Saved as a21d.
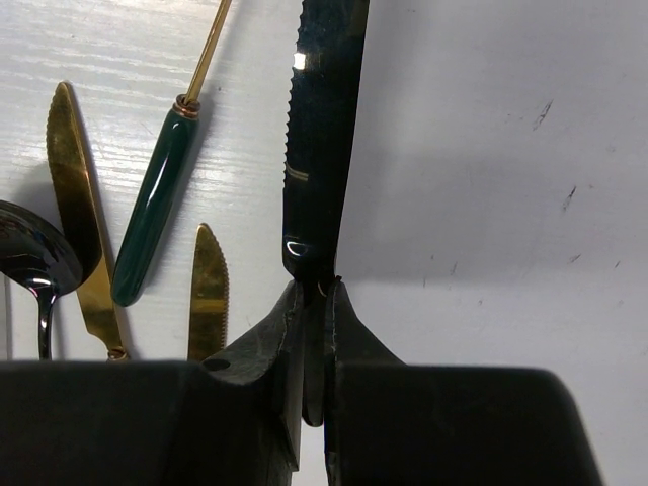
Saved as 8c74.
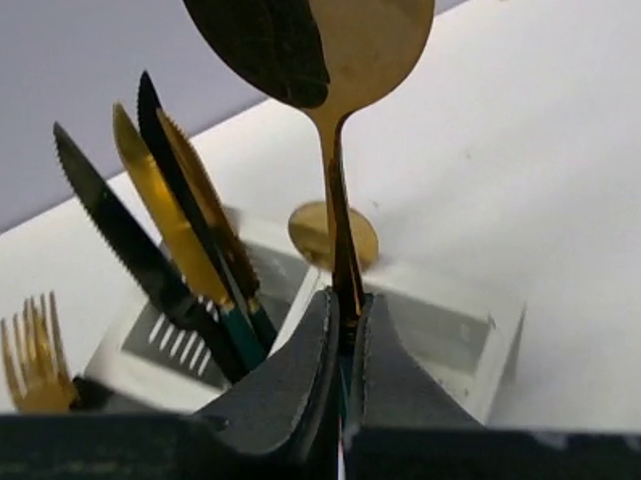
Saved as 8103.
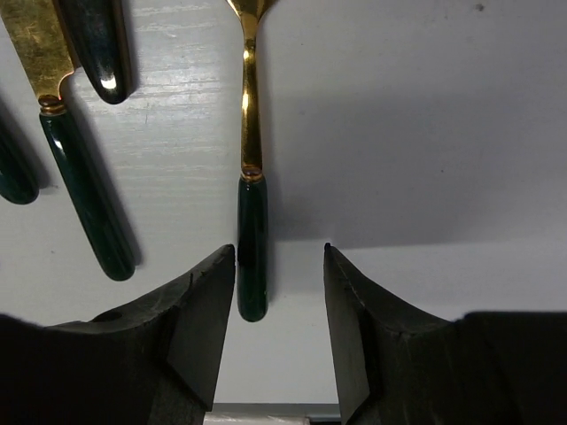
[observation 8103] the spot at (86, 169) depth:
13cm.
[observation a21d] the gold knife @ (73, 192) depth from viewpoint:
14cm.
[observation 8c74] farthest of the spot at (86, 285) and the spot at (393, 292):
The spot at (86, 285).
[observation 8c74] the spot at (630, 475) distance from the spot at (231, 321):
32cm.
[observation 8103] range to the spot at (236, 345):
20cm.
